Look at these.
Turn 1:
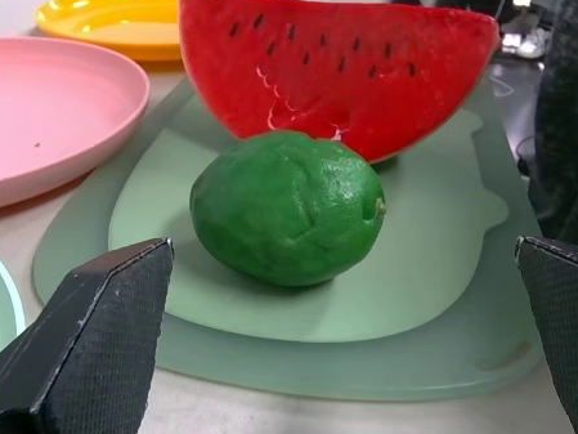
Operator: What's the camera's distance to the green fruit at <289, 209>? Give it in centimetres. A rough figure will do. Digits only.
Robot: 16
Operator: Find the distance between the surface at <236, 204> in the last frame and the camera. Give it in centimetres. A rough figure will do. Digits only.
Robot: 16
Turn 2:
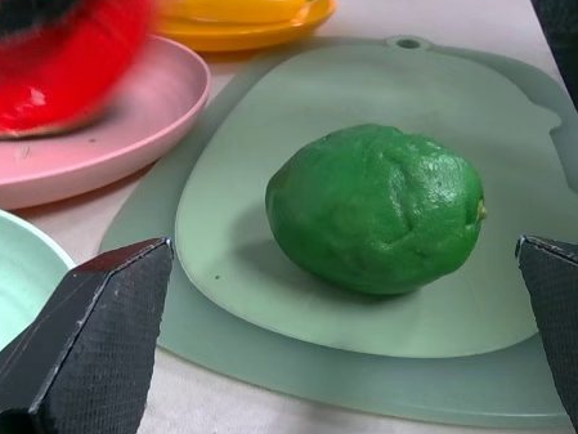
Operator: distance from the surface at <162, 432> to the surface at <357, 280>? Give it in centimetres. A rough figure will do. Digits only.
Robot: 7
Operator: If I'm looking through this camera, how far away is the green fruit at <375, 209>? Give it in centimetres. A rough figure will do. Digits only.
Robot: 14
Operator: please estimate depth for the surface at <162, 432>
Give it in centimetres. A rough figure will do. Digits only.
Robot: 14
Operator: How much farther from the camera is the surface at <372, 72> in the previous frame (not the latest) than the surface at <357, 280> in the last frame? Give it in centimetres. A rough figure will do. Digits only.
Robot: 8
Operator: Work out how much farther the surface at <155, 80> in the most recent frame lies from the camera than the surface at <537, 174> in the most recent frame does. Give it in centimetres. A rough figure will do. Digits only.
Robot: 7
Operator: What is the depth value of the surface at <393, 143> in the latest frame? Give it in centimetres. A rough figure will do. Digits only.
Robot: 15
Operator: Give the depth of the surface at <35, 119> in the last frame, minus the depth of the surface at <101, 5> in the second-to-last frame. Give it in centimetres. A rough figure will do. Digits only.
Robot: -20
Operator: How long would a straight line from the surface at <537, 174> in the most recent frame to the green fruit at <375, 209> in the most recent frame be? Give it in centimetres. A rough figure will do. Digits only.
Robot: 14
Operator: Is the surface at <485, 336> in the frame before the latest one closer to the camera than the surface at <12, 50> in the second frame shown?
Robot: Yes.
